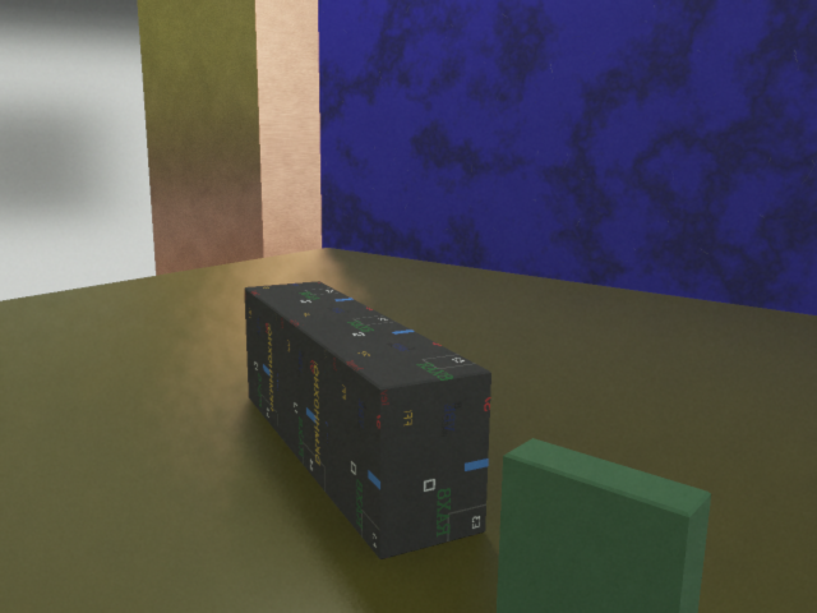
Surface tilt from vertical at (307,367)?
0 degrees
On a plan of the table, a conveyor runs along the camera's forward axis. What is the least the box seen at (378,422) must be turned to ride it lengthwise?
27 degrees
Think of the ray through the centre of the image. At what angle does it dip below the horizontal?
13 degrees
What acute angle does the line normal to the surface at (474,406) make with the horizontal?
0 degrees
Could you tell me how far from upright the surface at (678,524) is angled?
0 degrees
